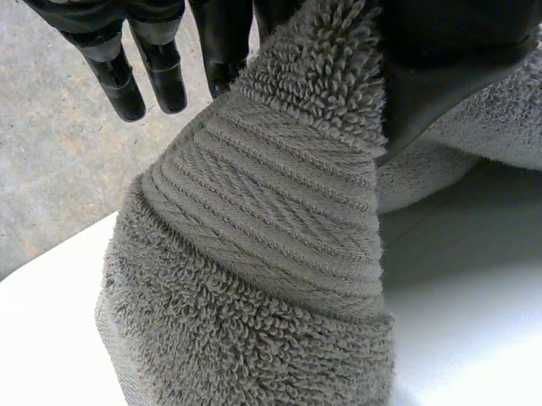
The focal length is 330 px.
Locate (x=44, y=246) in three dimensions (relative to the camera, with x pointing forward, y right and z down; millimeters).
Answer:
(634, -437, 79)

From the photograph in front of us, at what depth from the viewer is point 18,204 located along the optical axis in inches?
23.57

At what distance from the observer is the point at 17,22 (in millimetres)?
534

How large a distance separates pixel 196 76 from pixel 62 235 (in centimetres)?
41.3

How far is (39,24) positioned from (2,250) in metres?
0.405

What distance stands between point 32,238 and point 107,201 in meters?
0.147

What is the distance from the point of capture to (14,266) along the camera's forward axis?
61.9 cm

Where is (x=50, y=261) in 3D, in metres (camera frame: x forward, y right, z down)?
(0.587, -0.395, 0.100)

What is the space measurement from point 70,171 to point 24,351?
1.140 feet

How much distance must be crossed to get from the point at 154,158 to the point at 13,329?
37.2 centimetres

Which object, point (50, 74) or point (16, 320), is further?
point (50, 74)

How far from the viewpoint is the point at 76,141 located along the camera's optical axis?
0.612 meters

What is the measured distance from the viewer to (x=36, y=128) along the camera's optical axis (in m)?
0.581

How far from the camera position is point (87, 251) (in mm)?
556

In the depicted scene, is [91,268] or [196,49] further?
[196,49]

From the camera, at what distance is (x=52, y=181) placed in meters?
0.613

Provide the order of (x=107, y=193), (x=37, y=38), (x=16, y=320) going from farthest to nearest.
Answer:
(x=107, y=193), (x=37, y=38), (x=16, y=320)

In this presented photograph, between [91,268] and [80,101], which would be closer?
[91,268]

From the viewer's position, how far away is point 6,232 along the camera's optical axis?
60.2 centimetres

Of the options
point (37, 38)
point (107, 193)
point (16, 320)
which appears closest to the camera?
point (16, 320)

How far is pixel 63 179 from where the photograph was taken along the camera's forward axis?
61.9 cm

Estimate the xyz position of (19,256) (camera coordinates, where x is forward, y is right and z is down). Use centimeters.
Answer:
(62.0, -47.4, 9.6)

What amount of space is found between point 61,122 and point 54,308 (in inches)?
13.32
